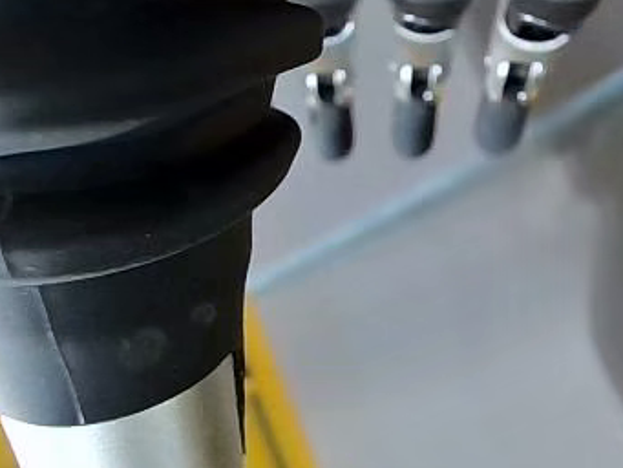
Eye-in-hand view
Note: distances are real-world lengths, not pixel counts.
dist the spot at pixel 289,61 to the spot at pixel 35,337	4.6 cm
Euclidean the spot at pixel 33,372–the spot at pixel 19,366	0.2 cm
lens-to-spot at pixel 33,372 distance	7.6 cm
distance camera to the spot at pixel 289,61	6.1 cm
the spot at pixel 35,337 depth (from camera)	7.2 cm
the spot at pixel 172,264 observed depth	7.2 cm
